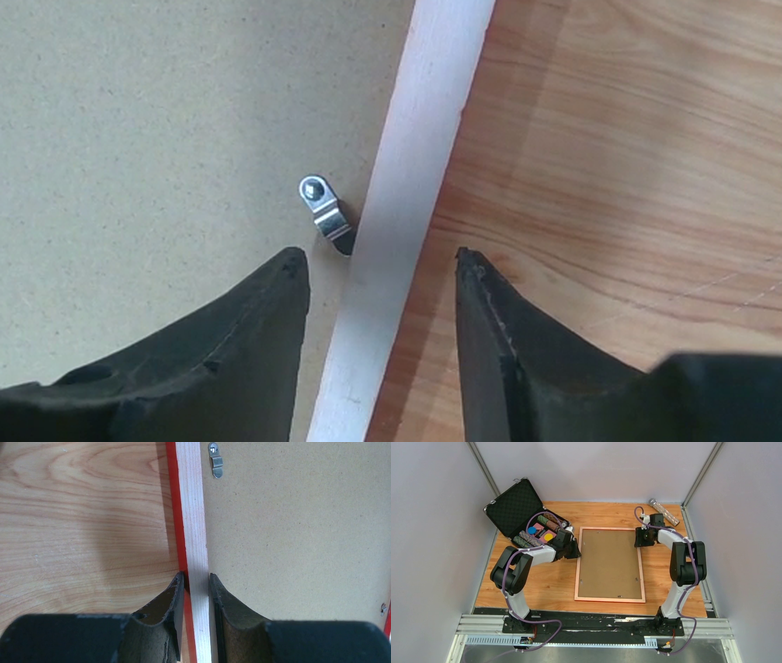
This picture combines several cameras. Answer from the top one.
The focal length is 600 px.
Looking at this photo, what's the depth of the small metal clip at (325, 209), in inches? About 6.2 inches.
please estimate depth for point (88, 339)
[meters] It's roughly 0.187 meters from the lens.
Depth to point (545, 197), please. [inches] Maybe 5.9 inches.
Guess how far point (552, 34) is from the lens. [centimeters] Looks like 13.6 centimeters.
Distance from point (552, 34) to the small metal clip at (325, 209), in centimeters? I get 7.1 centimeters.
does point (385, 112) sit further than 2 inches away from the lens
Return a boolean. true
